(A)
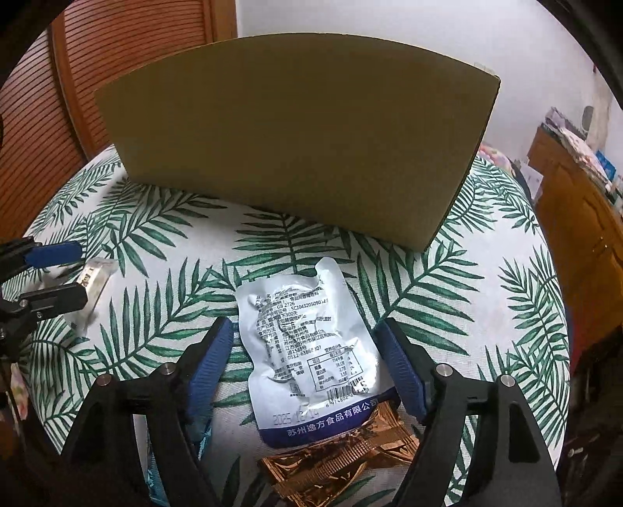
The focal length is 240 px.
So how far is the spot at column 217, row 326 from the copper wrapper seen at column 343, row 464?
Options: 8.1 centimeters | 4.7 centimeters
8.1 centimeters
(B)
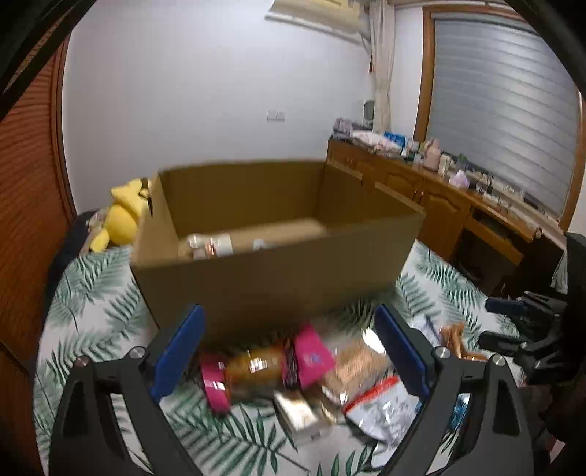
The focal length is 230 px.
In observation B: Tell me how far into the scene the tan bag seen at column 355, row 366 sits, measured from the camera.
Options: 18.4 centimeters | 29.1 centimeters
18.4 centimeters
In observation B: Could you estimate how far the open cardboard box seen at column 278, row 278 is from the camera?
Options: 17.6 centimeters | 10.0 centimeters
17.6 centimeters
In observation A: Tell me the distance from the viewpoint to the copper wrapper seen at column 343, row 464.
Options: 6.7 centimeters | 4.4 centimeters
6.7 centimeters
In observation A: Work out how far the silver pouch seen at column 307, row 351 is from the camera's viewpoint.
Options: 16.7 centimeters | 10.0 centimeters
10.0 centimeters
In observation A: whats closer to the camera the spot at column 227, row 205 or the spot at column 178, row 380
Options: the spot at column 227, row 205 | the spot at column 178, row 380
the spot at column 178, row 380
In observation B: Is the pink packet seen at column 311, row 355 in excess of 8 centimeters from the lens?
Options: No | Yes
Yes
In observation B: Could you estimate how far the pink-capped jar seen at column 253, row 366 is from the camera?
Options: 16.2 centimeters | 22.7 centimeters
16.2 centimeters
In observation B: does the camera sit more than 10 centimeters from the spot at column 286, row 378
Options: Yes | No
Yes
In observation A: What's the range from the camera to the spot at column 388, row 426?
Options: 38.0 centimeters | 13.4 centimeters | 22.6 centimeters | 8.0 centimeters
8.0 centimeters
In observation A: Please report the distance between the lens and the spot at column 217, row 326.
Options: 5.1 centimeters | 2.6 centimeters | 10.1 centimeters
10.1 centimeters
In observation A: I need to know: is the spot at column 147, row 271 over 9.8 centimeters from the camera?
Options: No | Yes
Yes
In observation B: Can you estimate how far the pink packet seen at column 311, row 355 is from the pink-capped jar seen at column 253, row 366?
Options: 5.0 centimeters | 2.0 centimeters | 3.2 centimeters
5.0 centimeters
